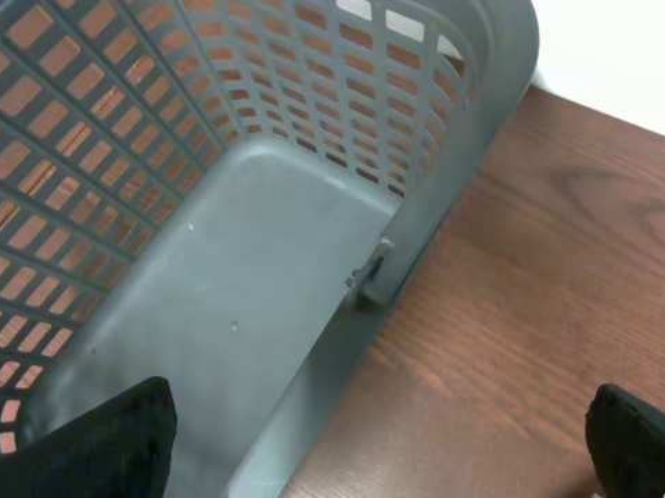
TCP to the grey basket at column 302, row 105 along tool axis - 33.1 cm
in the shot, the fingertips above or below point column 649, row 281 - Below
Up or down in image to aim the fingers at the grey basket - Up
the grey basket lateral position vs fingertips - 7.3 cm to the left
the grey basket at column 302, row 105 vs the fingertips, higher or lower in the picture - Higher
